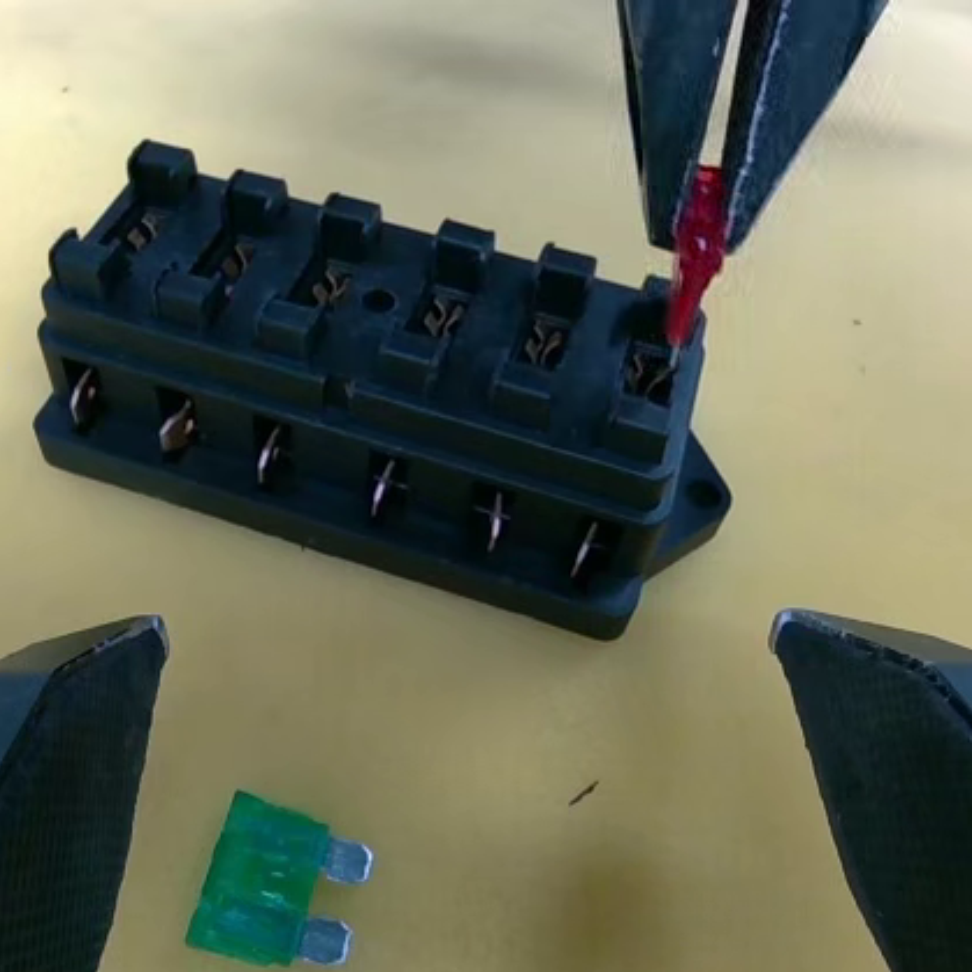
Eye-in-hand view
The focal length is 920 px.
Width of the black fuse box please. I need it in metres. Roughly 0.051 metres.
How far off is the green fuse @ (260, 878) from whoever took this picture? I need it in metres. Roughly 0.106 metres.
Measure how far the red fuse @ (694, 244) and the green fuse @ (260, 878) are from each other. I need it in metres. Roughly 0.088 metres.
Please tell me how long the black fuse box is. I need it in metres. Roughly 0.105 metres.
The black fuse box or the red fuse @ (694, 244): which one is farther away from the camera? The black fuse box.
